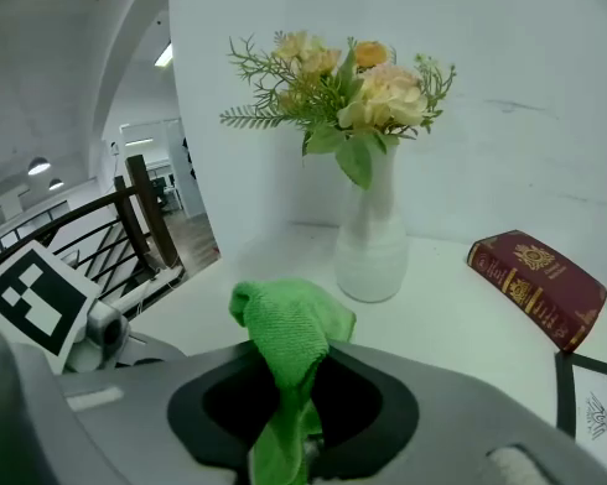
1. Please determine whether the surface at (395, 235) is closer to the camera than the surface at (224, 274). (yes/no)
yes
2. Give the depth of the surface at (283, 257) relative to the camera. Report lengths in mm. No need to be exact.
388 mm
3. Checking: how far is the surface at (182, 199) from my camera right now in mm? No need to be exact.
4180 mm
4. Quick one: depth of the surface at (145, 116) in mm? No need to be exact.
2976 mm
